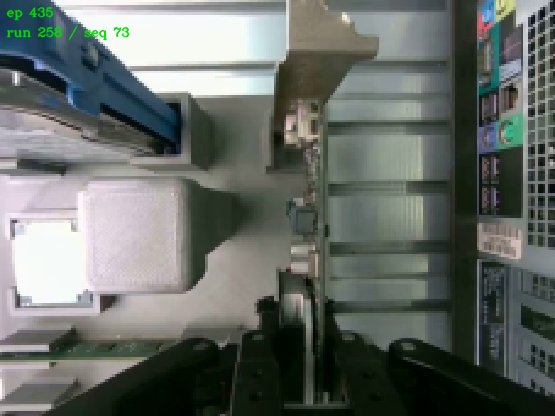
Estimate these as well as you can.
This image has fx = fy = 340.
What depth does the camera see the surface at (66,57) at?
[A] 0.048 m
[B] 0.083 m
[B] 0.083 m
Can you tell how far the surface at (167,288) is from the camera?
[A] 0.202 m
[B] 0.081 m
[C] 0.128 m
[B] 0.081 m
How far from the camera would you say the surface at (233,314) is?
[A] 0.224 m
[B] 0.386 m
[A] 0.224 m
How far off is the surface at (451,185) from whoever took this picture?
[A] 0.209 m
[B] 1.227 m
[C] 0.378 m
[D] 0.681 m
[A] 0.209 m
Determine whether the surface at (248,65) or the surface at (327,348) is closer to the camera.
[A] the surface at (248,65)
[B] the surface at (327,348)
[B] the surface at (327,348)
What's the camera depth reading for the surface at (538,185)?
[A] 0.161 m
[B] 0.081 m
[A] 0.161 m
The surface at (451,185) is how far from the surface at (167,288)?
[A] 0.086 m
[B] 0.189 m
[B] 0.189 m
